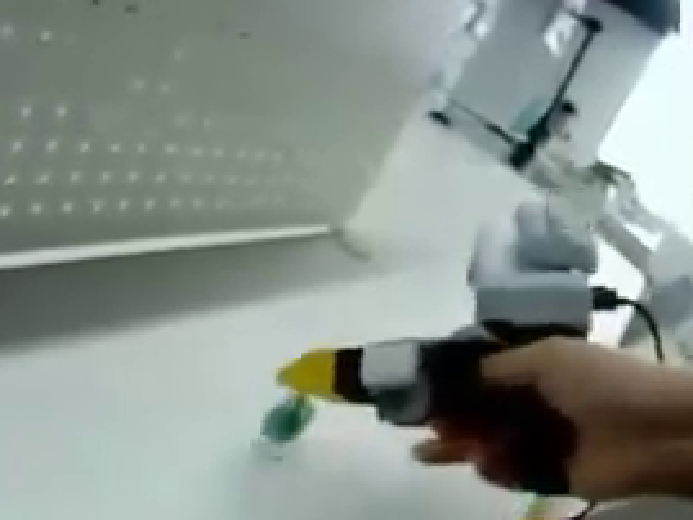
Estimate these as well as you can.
What's the z-distance of the green hook at x=287, y=418 from the camera? Spell it out.
Thirty-three centimetres
For pixel x=596, y=50 and the table at x=65, y=503, which is farther from the camera?
Pixel x=596, y=50
whats closer to the camera pixel x=202, y=204 or pixel x=575, y=106
Pixel x=202, y=204
What's the length of the vector from pixel x=531, y=400 to the table at x=65, y=503? Spell it out.
Twenty-five centimetres
Would you say pixel x=439, y=284 sits under 30 centimetres away from the camera? True or false?
False
For this image, determine the depth of pixel x=531, y=400. Spell it out.
Twenty-six centimetres
The green hook at x=287, y=418 is how far from pixel x=439, y=284? Spell it out.
Forty-three centimetres
